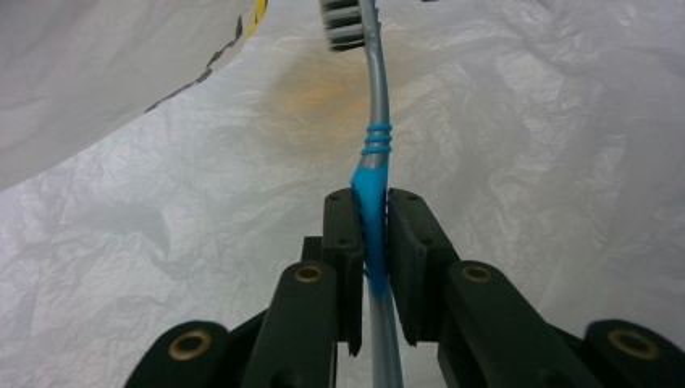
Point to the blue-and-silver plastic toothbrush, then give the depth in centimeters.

(372,173), 9 cm

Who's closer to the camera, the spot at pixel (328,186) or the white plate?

I don't see any white plate in this image.

